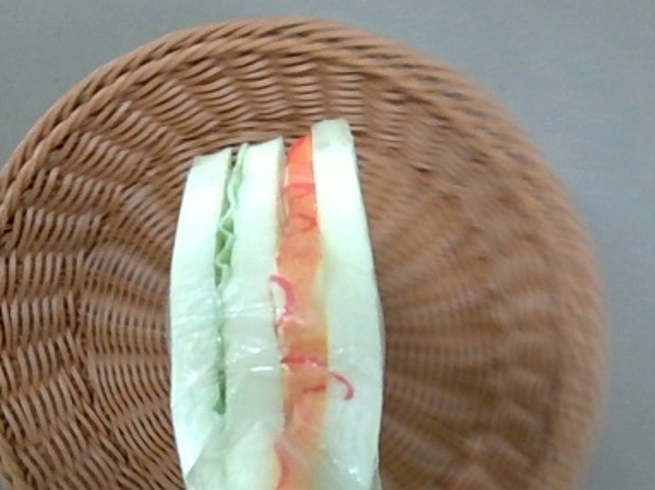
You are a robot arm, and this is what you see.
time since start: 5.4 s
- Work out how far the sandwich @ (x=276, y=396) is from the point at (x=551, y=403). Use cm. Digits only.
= 18.3
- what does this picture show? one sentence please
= a sandwich in clear plastic wrap is held over a round brown wicker basket on a grey surface.
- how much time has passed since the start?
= 5.4 seconds have passed since the start.
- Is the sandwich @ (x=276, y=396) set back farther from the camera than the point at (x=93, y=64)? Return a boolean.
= False
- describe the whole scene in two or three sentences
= a wrapped sandwich with white bread, something green and an orange-red filling is in the middle of the view. behind it is a brown woven basket, partly blurred on the right side. the background around the basket is plain grey.
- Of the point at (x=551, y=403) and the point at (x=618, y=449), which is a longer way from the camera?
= point at (x=618, y=449)
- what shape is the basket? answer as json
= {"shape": "round"}
